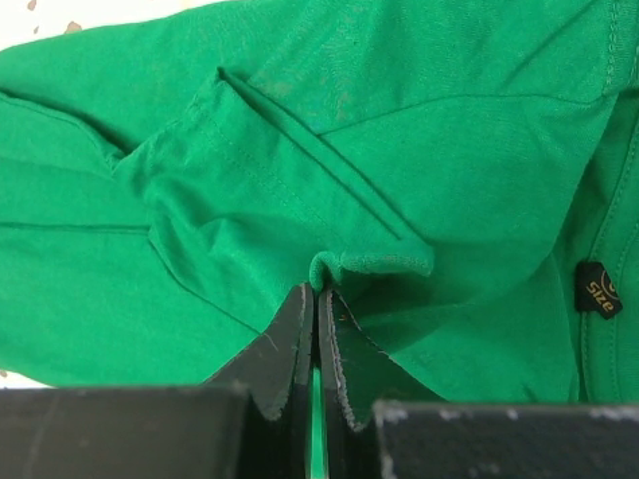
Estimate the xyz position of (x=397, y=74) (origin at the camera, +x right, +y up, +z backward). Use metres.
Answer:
(0.027, 0.058, -0.185)

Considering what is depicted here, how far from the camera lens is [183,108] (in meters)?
0.233

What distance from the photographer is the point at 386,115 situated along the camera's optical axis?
0.629 feet

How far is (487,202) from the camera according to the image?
0.178 m

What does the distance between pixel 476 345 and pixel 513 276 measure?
29mm

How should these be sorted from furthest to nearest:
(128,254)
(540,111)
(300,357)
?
(128,254) → (540,111) → (300,357)

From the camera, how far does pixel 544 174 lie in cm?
17.0

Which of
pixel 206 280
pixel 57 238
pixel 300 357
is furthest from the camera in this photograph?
pixel 57 238

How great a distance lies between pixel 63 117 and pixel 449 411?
10.95 inches

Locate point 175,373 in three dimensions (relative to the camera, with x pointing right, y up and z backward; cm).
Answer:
(-7.7, -7.1, -28.3)

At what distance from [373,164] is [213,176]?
7.2 centimetres

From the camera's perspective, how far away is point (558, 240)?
7.03 inches

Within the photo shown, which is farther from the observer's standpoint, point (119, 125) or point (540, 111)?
point (119, 125)

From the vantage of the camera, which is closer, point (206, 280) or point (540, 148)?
point (540, 148)

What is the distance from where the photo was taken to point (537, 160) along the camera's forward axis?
17.0 centimetres

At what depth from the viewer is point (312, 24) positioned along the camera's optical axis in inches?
7.69

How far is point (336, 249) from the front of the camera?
21.0 cm

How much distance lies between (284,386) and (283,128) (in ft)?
0.486

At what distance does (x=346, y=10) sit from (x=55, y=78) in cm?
16.6

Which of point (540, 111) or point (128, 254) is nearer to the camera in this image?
point (540, 111)

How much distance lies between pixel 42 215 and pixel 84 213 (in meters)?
0.037

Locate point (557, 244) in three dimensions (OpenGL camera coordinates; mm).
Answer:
(81, -2, -179)

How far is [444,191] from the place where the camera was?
18.3 cm
